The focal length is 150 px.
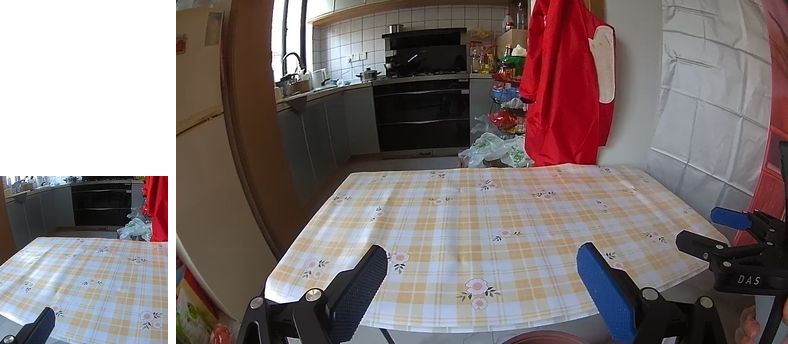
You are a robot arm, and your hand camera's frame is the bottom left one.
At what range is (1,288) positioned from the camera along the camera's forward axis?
55.3 centimetres

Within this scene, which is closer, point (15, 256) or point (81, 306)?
point (81, 306)

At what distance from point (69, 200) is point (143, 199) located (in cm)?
112.4

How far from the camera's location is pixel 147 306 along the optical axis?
384 millimetres

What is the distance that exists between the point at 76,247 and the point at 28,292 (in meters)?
0.356

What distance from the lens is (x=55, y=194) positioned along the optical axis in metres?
2.223

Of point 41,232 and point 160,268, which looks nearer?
point 160,268

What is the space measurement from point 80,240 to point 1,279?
479 mm

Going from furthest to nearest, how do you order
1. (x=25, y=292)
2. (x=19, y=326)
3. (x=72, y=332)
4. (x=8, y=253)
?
(x=8, y=253) > (x=19, y=326) > (x=25, y=292) > (x=72, y=332)

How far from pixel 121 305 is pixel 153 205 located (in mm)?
514

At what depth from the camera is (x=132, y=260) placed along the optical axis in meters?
0.598

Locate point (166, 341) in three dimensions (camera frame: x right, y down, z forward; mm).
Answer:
(188, 197, 274)

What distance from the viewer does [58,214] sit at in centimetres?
239.4

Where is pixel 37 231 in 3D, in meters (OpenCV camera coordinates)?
(-0.671, -0.403, 2.009)

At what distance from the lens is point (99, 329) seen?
348 mm

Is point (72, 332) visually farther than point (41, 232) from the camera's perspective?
No

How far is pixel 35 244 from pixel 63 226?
1650 mm

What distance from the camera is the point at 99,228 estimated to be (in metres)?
2.312

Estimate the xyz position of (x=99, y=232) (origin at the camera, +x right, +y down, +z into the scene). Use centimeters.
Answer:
(23.2, -42.9, 225.6)

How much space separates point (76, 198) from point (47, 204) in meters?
0.459

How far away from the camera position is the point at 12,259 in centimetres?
77.0

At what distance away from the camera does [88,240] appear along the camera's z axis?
826mm

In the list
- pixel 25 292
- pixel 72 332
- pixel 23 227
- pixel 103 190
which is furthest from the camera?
pixel 103 190
